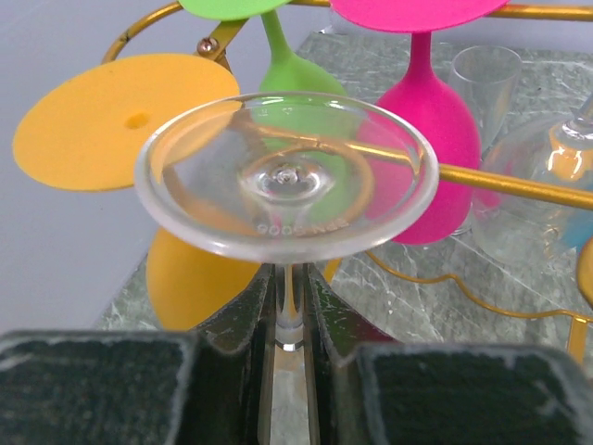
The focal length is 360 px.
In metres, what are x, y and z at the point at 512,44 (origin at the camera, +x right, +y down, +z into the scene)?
(0.396, -0.329, 0.653)

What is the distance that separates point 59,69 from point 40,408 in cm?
41.6

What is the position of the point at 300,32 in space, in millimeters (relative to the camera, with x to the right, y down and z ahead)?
(11, -389, 731)

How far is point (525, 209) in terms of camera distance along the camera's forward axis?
0.694ft

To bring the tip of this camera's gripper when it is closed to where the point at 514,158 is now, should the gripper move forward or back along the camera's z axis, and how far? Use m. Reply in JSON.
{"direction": "forward", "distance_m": 0.049}

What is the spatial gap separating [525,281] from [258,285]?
1.270 ft

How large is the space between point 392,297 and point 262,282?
1.063ft

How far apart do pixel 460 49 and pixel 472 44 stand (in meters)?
0.026

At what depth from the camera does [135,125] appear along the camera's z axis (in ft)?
0.403

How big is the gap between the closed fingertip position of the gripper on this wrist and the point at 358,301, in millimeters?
291

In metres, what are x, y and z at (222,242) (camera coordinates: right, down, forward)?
(-0.015, 0.004, 0.078)

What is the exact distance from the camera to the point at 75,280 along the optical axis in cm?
43.4

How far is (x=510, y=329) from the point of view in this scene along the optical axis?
0.374m

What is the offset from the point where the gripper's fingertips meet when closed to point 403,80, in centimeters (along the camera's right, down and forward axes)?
(5.4, -9.3, 3.7)

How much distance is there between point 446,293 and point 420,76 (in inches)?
11.75

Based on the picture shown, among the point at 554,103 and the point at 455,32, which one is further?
the point at 455,32

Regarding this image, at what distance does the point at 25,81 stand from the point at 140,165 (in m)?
0.332

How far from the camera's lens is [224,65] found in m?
0.154

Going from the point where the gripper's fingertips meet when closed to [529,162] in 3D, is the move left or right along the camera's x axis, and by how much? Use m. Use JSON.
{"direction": "right", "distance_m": 0.124}

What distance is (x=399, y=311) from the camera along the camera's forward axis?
0.407 m

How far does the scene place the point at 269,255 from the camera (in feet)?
0.253

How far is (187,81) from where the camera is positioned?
0.431 ft

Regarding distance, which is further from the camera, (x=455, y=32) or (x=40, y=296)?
(x=455, y=32)

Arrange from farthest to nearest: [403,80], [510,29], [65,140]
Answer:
[510,29]
[403,80]
[65,140]

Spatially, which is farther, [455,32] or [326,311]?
[455,32]

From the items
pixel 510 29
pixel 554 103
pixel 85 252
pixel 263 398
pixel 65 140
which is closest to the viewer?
pixel 263 398

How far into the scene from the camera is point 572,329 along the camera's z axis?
0.324 metres
